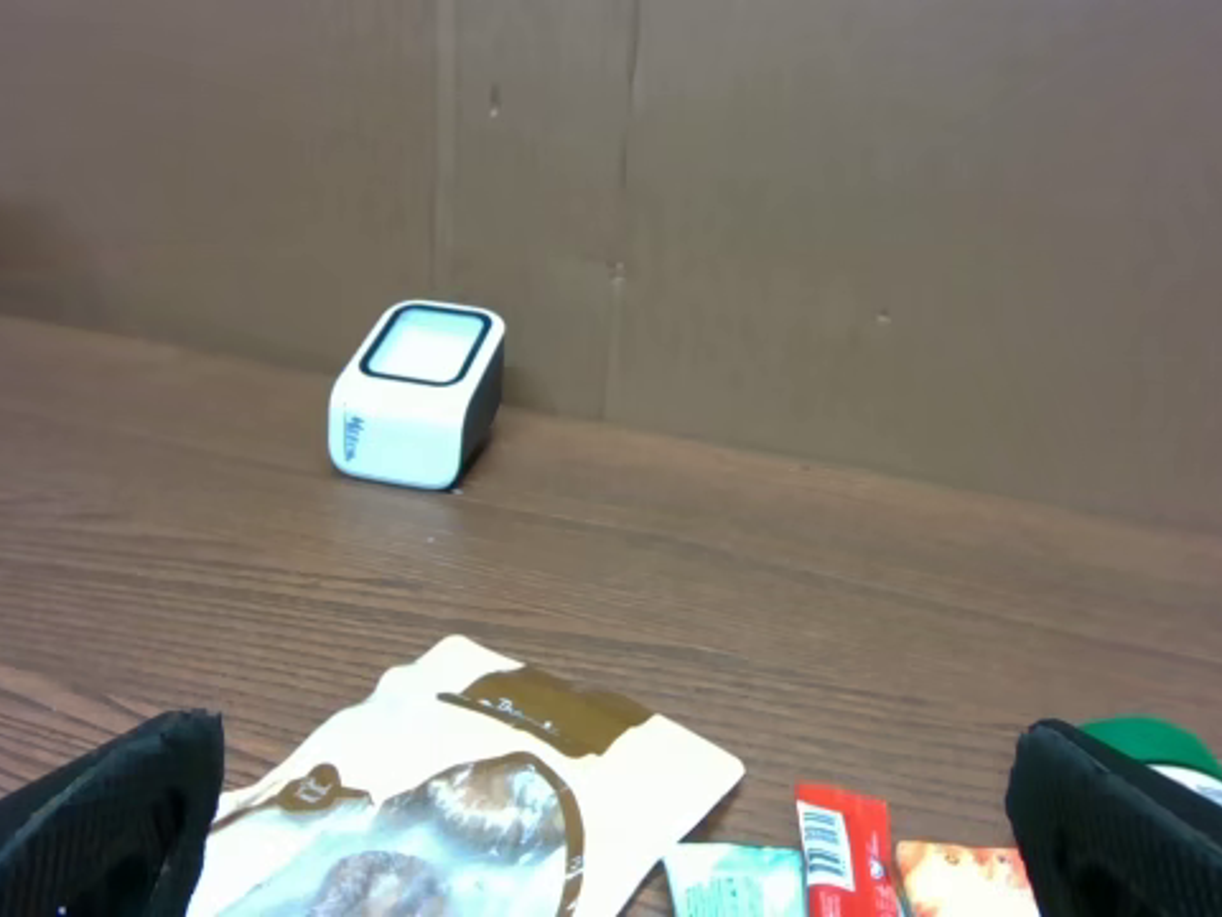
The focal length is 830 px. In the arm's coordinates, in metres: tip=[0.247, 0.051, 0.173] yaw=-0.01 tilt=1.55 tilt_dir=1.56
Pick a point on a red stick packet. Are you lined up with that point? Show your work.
Red stick packet: at (843, 824)
Where the gripper would land if lowered vertically: below the image
Offset right in the image ≈ 0.090 m
Offset up in the image ≈ 0.125 m
Image right, in the arm's axes = (cos(yaw), sin(yaw)) = (cos(-0.01), sin(-0.01)) = (1.000, -0.010)
Image up, in the arm's axes = (-sin(yaw), cos(yaw)) = (0.010, 1.000)
Move = offset right × image right + offset up × image up = 0.090 × (1.000, -0.010) + 0.125 × (0.010, 1.000) = (0.091, 0.124) m
New position = tip + move = (0.247, 0.051) + (0.091, 0.124) = (0.338, 0.175) m
Distance to move = √(0.091² + 0.124²) = 0.154 m
Lined up (within 0.02 m)? 0.154 ≥ 0.02, so no
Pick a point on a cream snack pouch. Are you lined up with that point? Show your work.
Cream snack pouch: at (487, 793)
Where the gripper would land if lowered vertically: below the image
Offset right in the image ≈ -0.031 m
Offset up in the image ≈ 0.134 m
Image right, in the arm's axes = (cos(yaw), sin(yaw)) = (cos(-0.01), sin(-0.01)) = (1.000, -0.010)
Image up, in the arm's axes = (-sin(yaw), cos(yaw)) = (0.010, 1.000)
Move = offset right × image right + offset up × image up = -0.031 × (1.000, -0.010) + 0.134 × (0.010, 1.000) = (-0.030, 0.134) m
New position = tip + move = (0.247, 0.051) + (-0.030, 0.134) = (0.217, 0.185) m
Distance to move = √((-0.030)² + 0.134²) = 0.137 m
Lined up (within 0.02 m)? 0.137 ≥ 0.02, so no
